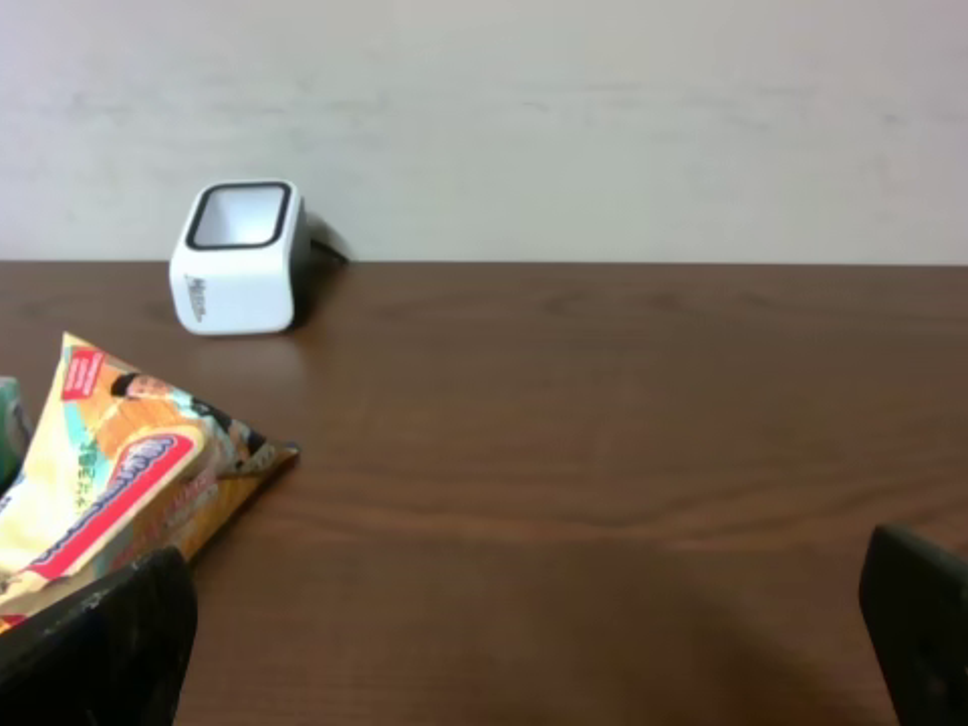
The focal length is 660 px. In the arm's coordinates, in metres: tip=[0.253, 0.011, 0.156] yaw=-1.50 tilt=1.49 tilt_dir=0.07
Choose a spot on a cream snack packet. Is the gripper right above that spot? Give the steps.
Cream snack packet: at (146, 464)
Spot straight below the gripper: below the picture
Gap right in the picture ≈ -0.164 m
Gap up in the picture ≈ 0.159 m
Picture right, in the arm's axes = (cos(yaw), sin(yaw)) = (cos(-1.50), sin(-1.50)) = (0.071, -0.997)
Picture up, in the arm's axes = (-sin(yaw), cos(yaw)) = (0.997, 0.071)
Move = gap right · picture right + gap up · picture up = -0.164 · (0.071, -0.997) + 0.159 · (0.997, 0.071) = (0.147, 0.175) m
Goal = tip + move = (0.253, 0.011) + (0.147, 0.175) = (0.400, 0.186) m
Distance to move = √(0.147² + 0.175²) = 0.229 m
Lined up (within 0.02 m)? 0.229 ≥ 0.02, so no
